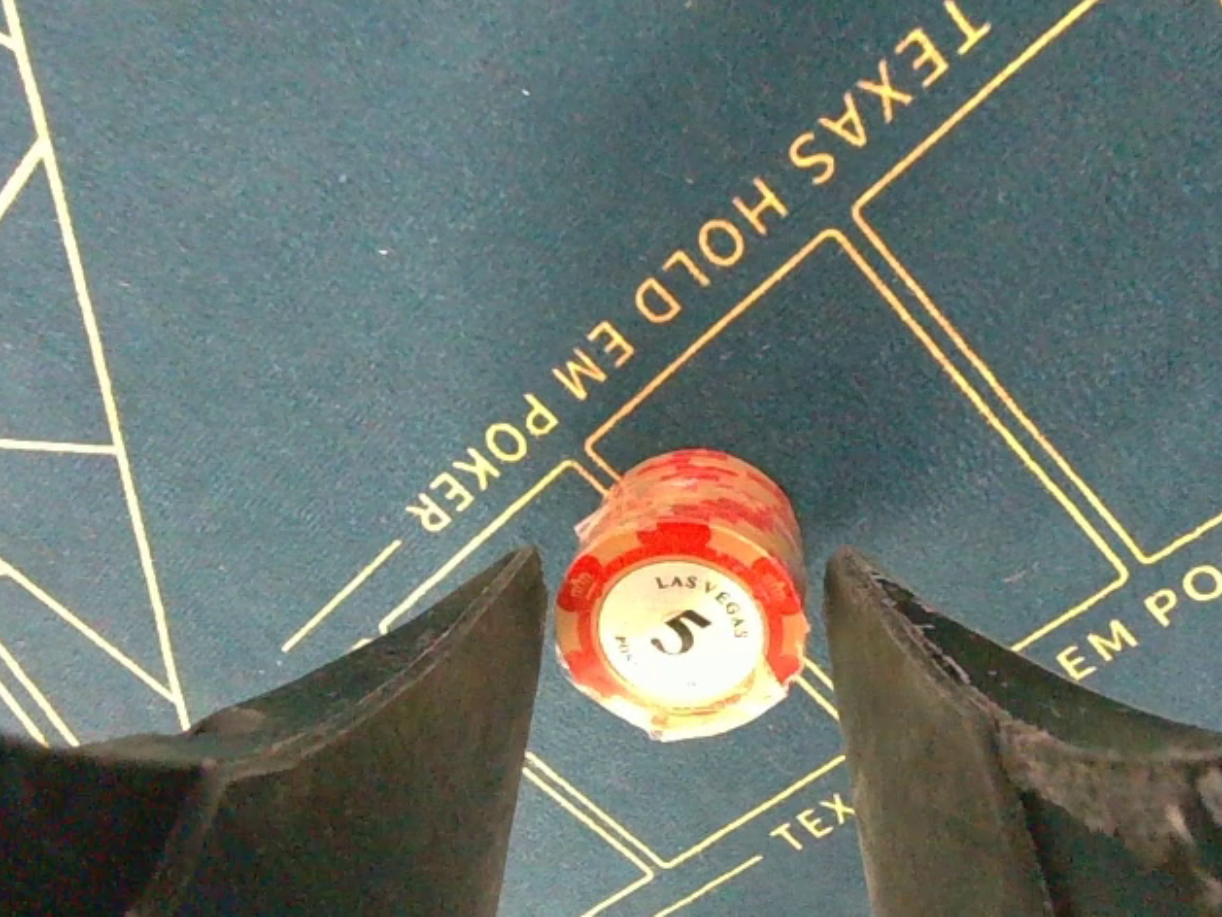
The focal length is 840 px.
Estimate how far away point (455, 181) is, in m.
0.140
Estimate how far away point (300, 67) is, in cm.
13.5
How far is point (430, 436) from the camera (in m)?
0.159
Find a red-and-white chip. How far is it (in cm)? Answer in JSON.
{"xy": [680, 595], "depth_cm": 12.7}
